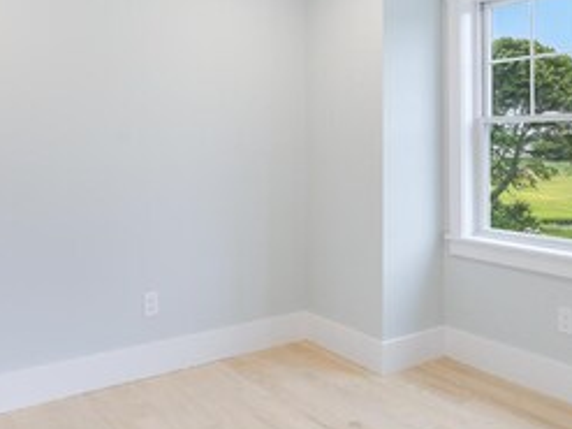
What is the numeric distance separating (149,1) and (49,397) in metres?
2.04

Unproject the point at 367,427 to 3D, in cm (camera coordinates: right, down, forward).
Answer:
(36, 91, 286)

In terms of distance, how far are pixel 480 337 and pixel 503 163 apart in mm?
970

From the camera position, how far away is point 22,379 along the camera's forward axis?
10.1 feet

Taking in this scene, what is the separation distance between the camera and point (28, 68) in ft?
9.64

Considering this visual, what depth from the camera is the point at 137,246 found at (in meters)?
3.36

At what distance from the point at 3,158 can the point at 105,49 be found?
0.73m

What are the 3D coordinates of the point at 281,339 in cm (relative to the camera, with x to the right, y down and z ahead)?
(-2, 73, 391)

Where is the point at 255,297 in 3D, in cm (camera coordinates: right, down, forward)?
(-17, 47, 381)

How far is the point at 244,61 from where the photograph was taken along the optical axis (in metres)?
3.59

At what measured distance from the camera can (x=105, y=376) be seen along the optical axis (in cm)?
331

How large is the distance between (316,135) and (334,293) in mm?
956

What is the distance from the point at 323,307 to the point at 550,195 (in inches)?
57.9

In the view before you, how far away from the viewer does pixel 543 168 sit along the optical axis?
330cm

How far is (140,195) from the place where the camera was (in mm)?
3343

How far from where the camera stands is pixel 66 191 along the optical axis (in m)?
3.11

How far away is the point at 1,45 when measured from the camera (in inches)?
113

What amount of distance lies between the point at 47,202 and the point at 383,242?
172cm
